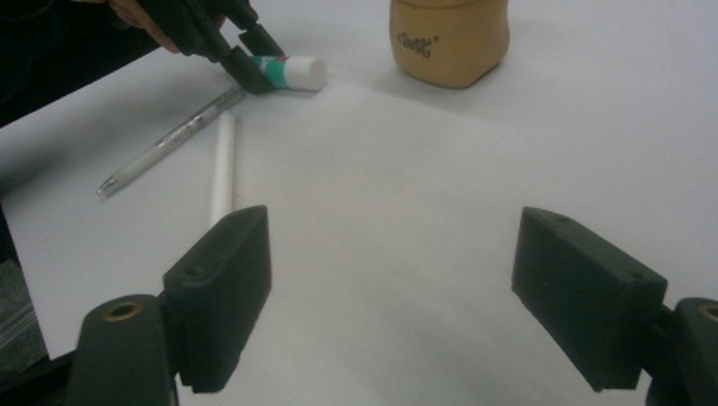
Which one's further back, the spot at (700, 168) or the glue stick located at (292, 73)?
I'd go with the glue stick located at (292, 73).

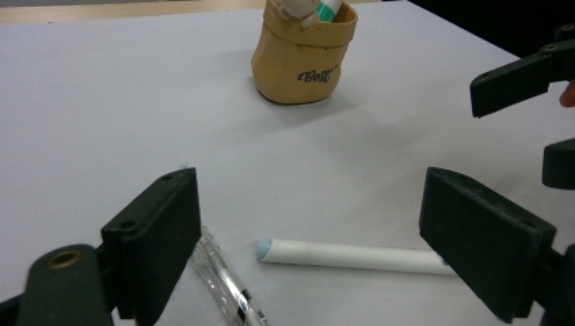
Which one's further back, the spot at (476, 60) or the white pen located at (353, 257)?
I'd go with the spot at (476, 60).

